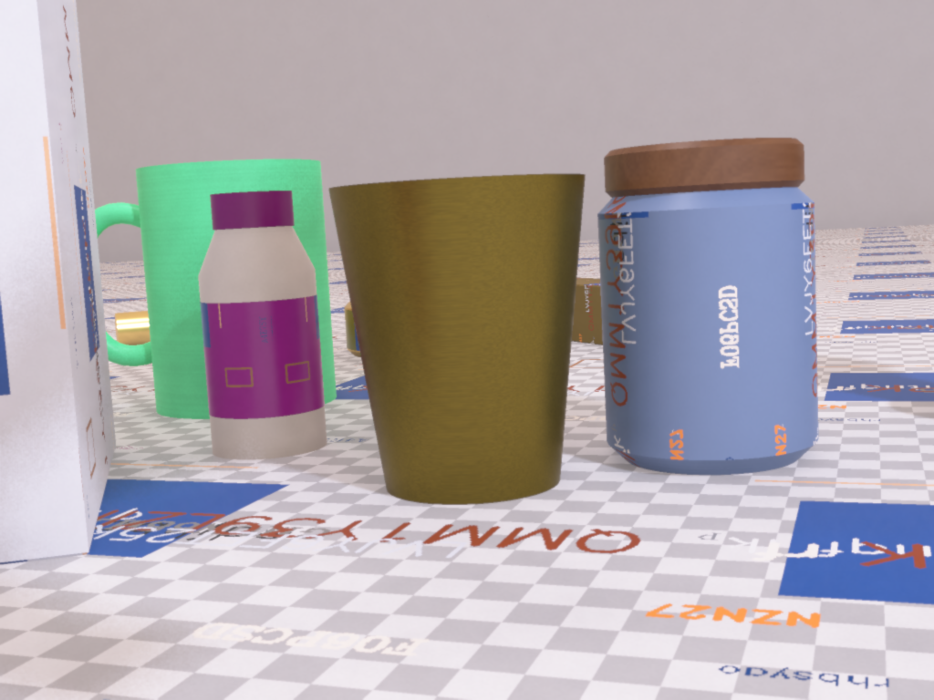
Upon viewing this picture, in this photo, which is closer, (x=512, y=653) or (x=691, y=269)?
(x=512, y=653)

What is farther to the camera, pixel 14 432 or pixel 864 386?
pixel 864 386

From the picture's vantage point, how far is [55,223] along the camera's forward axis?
289mm

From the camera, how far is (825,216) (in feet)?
10.282

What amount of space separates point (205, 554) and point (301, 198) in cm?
25.2

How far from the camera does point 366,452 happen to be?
1.356 ft

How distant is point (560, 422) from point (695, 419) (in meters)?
0.041

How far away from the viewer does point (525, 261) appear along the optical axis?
1.044 ft

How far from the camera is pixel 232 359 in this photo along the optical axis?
0.408m

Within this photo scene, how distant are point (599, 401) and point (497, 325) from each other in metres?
0.188

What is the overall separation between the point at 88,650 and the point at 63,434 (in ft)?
0.264

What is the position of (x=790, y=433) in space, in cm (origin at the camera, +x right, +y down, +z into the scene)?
(9.9, 2.5, 34.7)

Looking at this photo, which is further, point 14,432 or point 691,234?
point 691,234

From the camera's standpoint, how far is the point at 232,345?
407 millimetres

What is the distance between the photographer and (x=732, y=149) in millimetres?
335

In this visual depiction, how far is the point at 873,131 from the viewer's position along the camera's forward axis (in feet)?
10.059

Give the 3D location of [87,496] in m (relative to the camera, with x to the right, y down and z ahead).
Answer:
(-0.103, 0.040, 0.307)
